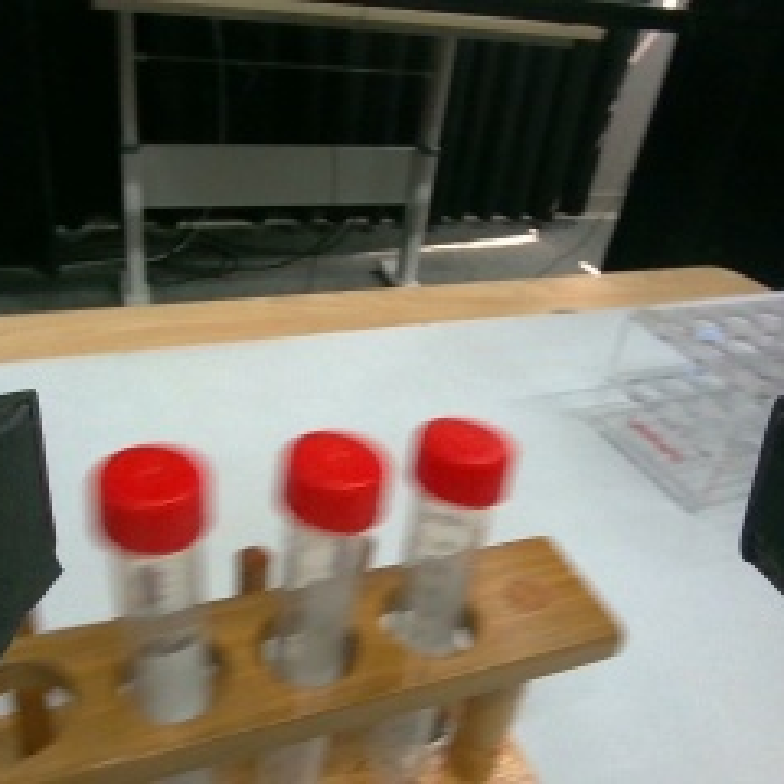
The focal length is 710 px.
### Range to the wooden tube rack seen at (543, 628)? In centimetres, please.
16.6 centimetres

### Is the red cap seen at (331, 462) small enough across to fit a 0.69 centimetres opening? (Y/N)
N

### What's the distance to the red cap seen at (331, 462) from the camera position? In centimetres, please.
13.5 centimetres

